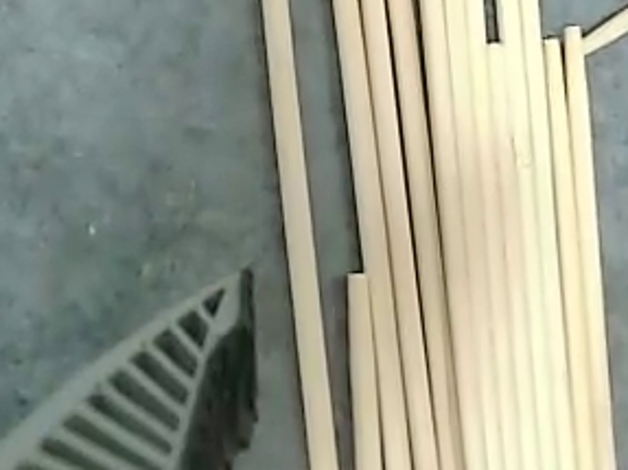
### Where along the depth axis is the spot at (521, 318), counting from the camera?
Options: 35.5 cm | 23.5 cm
23.5 cm

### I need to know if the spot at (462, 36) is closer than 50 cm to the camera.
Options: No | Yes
Yes

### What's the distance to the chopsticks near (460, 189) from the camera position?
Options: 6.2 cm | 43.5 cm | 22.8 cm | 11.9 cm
22.8 cm

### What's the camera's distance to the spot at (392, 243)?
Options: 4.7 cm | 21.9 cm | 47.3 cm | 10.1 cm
21.9 cm

